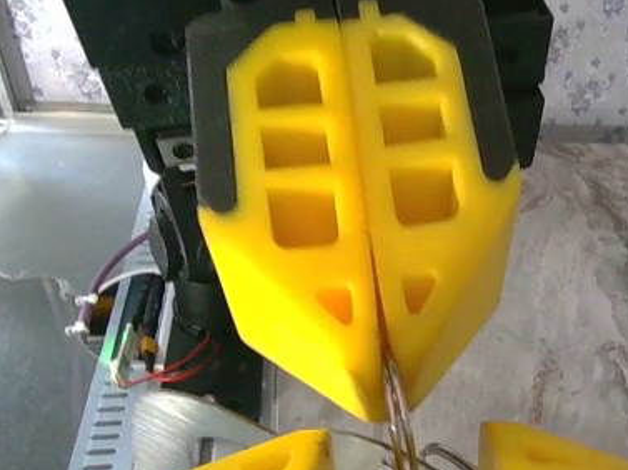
In this image, the depth of the surface at x=358, y=327 is roughly 0.093 metres.
In this image, the depth of the surface at x=433, y=207 is roughly 0.106 metres.
In this image, the depth of the surface at x=322, y=110 is roughly 0.105 metres.
